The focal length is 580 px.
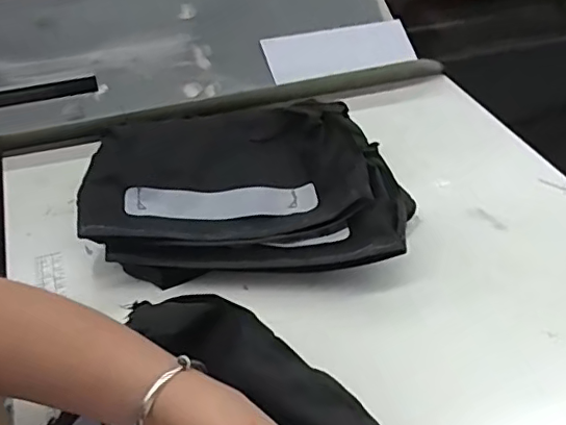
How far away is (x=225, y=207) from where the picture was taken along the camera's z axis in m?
0.50

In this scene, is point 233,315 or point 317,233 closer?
point 233,315

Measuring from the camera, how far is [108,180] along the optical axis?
48.7 centimetres

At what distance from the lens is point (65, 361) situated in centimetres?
29.5

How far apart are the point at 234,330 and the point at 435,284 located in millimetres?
186

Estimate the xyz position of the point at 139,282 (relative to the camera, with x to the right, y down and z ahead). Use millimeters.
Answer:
(-118, 58, 476)

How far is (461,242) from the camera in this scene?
1.719ft

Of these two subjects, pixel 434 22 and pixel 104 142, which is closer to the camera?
pixel 104 142

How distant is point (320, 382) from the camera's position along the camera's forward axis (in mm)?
361

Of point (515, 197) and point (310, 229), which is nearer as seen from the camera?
point (310, 229)

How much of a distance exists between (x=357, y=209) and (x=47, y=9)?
1.945 feet

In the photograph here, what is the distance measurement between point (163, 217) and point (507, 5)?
5.194 ft

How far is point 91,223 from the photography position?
46.6 cm

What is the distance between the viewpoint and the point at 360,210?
473 millimetres

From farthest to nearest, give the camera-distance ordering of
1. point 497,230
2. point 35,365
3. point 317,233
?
point 497,230 > point 317,233 > point 35,365

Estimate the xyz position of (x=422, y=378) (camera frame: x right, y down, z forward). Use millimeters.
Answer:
(98, 117, 424)

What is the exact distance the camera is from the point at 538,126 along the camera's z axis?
173.1 centimetres

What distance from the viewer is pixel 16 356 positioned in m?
0.30

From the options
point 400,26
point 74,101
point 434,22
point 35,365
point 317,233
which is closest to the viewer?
point 35,365

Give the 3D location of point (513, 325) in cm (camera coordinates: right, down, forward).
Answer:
(17.6, 8.6, 46.4)

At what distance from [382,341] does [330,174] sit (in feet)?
0.48

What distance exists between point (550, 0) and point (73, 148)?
5.065ft

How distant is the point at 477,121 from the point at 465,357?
31.8cm
